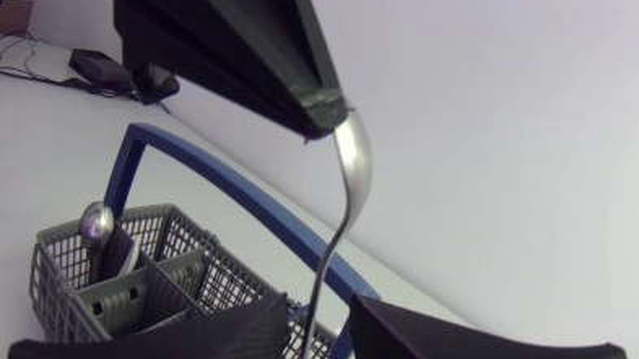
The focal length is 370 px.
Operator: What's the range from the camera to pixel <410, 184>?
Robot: Around 69.3 cm.
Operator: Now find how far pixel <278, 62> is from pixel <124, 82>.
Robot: Roughly 104.7 cm.
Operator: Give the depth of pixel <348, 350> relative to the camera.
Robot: I'd estimate 18.1 cm.
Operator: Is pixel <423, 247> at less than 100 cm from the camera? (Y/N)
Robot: Y
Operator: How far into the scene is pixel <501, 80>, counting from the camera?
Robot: I'd estimate 59.6 cm.
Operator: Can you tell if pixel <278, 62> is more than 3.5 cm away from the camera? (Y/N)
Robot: Y
